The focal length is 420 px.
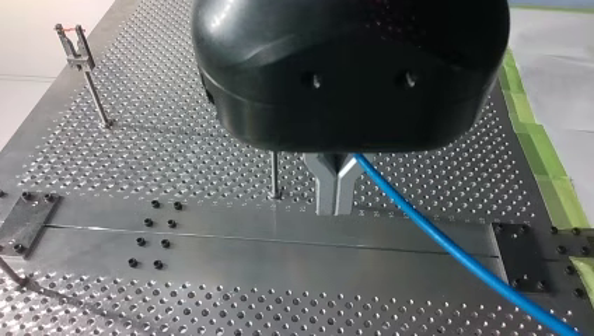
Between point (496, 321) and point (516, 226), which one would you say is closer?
point (496, 321)

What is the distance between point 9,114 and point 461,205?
773 millimetres

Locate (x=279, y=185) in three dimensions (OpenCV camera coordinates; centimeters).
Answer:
(-3.2, 0.6, 60.5)

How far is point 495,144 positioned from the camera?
670 millimetres

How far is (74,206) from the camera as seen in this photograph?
568 millimetres

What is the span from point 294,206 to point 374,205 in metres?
0.110

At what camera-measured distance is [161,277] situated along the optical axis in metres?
0.502

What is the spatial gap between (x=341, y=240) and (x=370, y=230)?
43mm

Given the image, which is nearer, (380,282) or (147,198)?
(380,282)

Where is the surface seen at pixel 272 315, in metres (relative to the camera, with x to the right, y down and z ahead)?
(-0.033, 0.150, 0.475)

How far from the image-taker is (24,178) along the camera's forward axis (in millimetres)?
597

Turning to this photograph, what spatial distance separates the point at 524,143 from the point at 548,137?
4.6 centimetres

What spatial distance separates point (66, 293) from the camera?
48.4 centimetres

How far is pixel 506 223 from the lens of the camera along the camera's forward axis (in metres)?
0.565

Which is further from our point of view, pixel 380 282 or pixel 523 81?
pixel 523 81

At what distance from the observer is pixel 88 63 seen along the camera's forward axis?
23.15 inches

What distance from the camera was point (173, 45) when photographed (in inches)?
32.97

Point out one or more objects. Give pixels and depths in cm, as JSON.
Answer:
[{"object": "green tape strip", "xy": [541, 140], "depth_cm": 68.2}]
